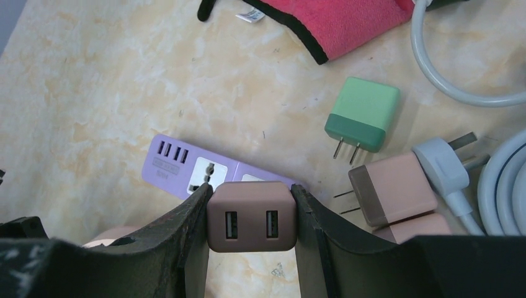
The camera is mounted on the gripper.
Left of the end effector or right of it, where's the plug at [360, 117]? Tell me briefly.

Right!

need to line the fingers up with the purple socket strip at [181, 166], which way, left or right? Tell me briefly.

Left, judging by the image.

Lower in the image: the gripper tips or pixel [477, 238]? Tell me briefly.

In the image, pixel [477, 238] appears lower than the gripper tips.

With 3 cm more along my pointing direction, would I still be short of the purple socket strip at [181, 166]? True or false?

True.

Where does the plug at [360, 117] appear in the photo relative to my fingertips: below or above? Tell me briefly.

The plug at [360, 117] appears above the fingertips in the photo.

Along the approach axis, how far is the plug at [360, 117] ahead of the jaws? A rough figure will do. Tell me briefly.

Approximately 6 cm.

